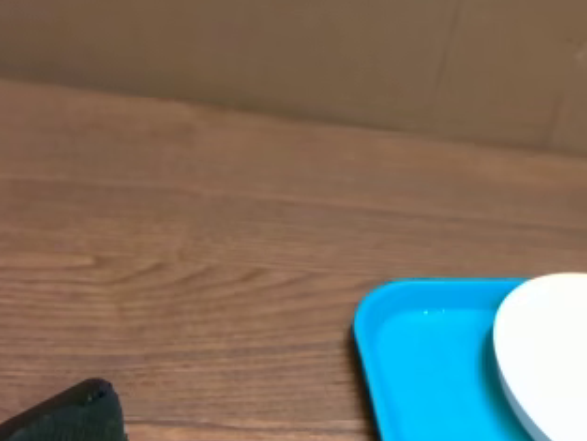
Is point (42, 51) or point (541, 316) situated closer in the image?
point (541, 316)

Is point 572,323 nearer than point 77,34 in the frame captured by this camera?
Yes

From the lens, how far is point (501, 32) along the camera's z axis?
56.9cm

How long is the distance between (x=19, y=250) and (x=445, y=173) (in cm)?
34.5

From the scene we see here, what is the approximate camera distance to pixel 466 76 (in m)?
0.595

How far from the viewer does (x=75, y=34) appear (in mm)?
589

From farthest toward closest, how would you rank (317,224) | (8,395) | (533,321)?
(317,224), (533,321), (8,395)

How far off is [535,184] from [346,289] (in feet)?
0.891

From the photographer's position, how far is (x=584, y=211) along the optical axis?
20.89 inches

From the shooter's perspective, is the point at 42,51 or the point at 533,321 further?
the point at 42,51

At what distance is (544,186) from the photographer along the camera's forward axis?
562 millimetres

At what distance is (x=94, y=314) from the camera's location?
35.8 cm

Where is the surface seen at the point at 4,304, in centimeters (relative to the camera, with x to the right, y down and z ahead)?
(-14.9, 4.4, 35.8)

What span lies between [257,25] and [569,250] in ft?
1.133

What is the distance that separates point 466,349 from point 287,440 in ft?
0.398

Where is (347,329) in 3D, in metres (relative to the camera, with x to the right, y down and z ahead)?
(0.033, 0.065, 0.367)

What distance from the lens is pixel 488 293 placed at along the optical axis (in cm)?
39.0

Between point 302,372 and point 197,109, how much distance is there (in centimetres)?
33.9

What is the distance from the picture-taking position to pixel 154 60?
1.967 feet

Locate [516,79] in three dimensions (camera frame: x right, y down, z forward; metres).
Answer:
(0.230, -0.146, 0.596)

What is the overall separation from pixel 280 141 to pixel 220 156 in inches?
2.57

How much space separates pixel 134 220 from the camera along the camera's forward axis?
0.437m

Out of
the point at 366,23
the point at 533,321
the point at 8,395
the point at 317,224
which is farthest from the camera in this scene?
the point at 366,23
